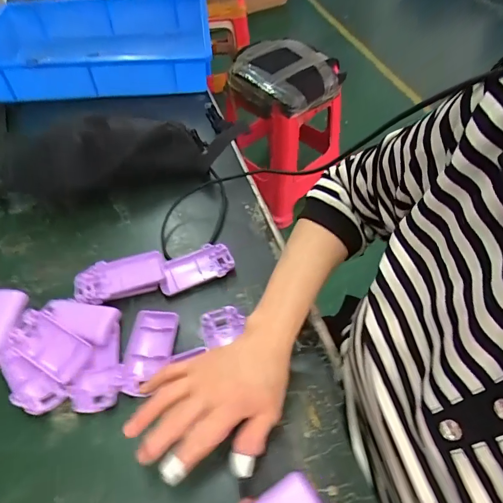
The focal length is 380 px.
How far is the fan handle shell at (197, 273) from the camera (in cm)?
47.9
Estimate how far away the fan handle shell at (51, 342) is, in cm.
40.9
